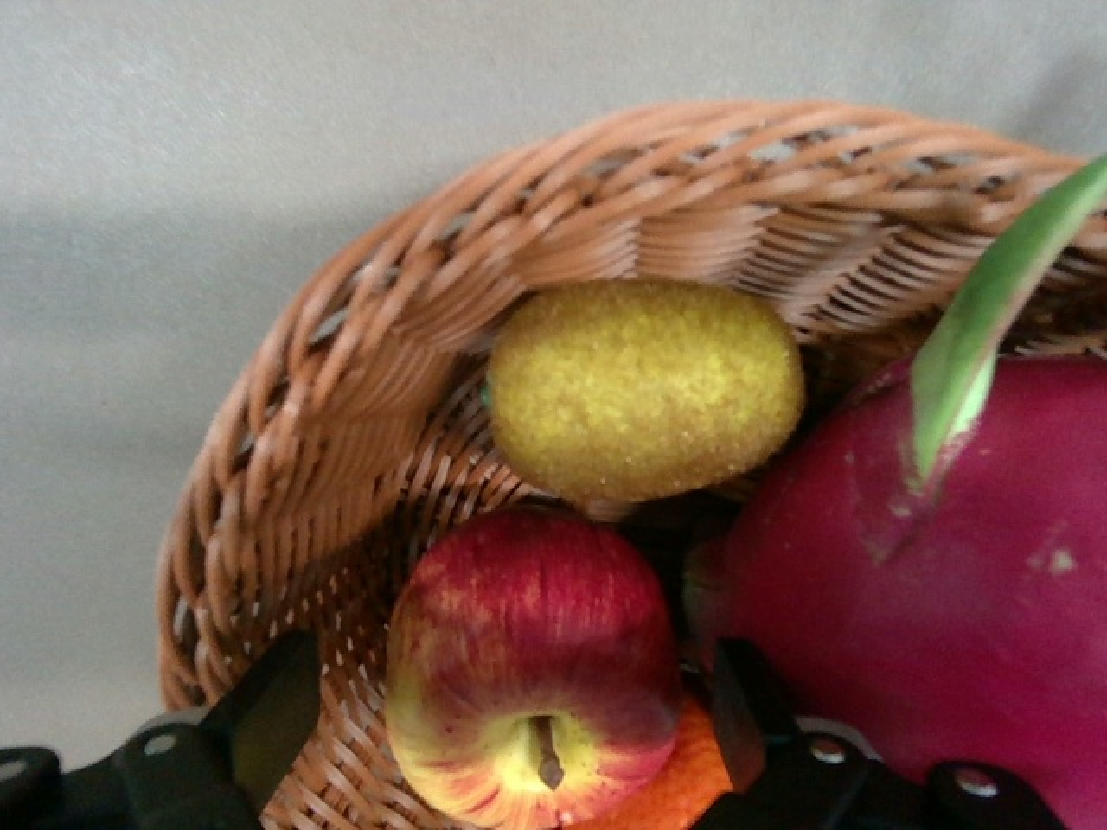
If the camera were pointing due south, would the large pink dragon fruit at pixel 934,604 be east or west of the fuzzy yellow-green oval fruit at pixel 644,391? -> west
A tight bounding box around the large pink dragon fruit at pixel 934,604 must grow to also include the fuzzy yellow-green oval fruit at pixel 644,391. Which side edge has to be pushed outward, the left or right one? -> left
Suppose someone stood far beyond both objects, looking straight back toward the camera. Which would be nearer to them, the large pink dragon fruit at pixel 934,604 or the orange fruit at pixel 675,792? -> the orange fruit
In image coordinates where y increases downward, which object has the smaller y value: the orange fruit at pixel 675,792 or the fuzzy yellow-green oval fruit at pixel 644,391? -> the fuzzy yellow-green oval fruit
